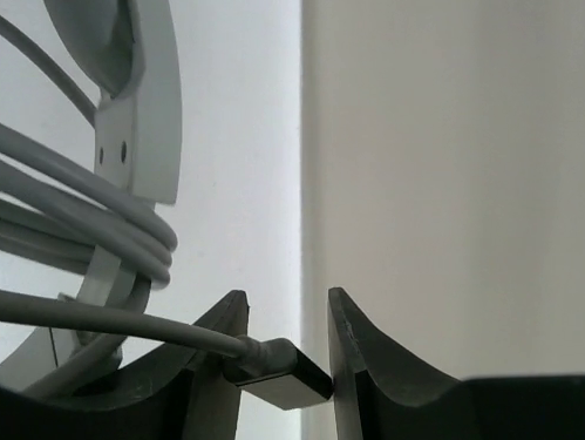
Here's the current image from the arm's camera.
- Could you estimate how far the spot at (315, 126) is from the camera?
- Estimated at 60.7 cm.
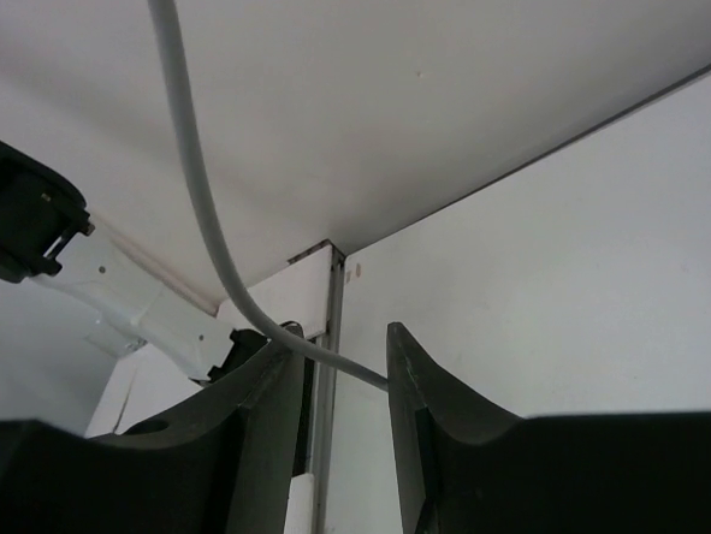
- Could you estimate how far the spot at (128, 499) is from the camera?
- Estimated at 4.6 cm.
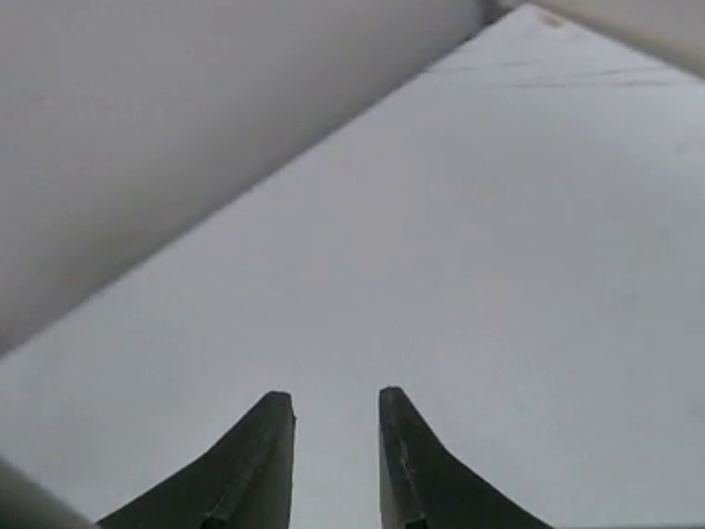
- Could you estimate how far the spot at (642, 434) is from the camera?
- Estimated at 40.2 cm.
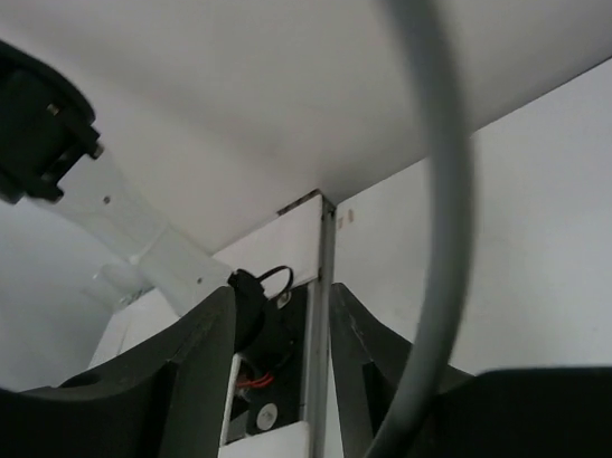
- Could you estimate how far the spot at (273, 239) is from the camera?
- Estimated at 75.7 cm.
